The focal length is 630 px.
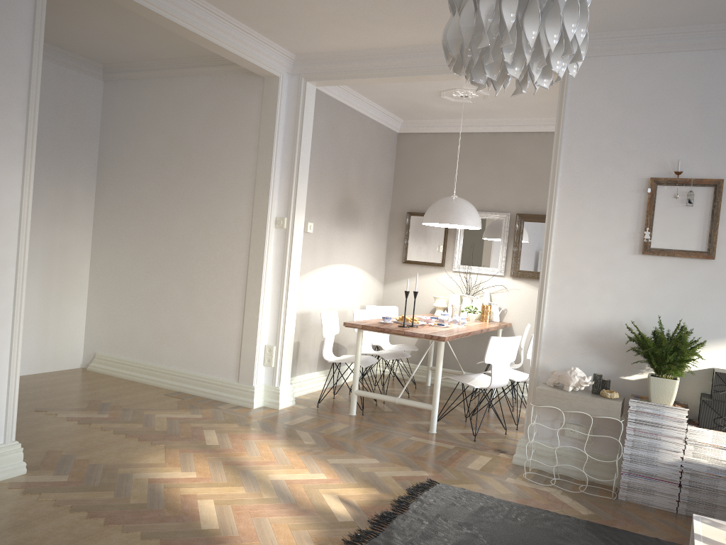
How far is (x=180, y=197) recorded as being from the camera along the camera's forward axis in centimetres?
538

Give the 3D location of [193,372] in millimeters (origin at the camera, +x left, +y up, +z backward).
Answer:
(1424, -761, -5294)

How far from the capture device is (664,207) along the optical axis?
12.5 feet

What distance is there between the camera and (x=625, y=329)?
3897 mm

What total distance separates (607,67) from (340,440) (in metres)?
2.99

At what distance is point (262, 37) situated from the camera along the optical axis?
14.8 ft

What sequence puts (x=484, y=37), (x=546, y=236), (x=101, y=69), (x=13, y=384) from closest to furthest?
(x=484, y=37) → (x=13, y=384) → (x=546, y=236) → (x=101, y=69)

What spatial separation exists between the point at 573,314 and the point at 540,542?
5.13 ft

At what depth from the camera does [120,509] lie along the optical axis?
292 cm

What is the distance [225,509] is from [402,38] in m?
3.19

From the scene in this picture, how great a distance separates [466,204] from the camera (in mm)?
5463

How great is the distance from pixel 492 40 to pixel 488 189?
5.10 meters

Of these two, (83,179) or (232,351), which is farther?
(83,179)

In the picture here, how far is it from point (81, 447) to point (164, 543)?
1375 millimetres

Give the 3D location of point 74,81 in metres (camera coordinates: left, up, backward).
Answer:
(2.54, 1.77, -5.54)

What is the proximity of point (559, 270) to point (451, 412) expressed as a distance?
6.23 feet

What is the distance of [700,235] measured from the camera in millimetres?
3717

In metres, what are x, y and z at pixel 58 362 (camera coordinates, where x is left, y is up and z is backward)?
(2.75, -0.73, -5.68)

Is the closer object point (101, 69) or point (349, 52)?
point (349, 52)

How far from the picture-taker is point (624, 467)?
3.66 metres

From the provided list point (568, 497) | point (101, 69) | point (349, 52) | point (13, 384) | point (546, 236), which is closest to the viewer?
point (13, 384)

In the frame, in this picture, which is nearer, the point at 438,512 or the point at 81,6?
the point at 438,512

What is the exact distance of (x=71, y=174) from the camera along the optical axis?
5.61 m
